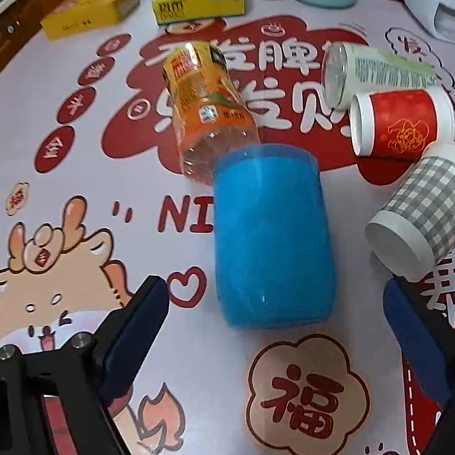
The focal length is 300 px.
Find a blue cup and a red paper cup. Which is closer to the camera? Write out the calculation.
Blue cup: at (275, 270), depth ~ 14.6 cm
Red paper cup: at (395, 123), depth ~ 20.4 cm
Depths: 14.6 < 20.4
Closer to the camera: blue cup
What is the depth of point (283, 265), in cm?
14.7
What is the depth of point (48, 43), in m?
0.377
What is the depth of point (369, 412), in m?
0.150
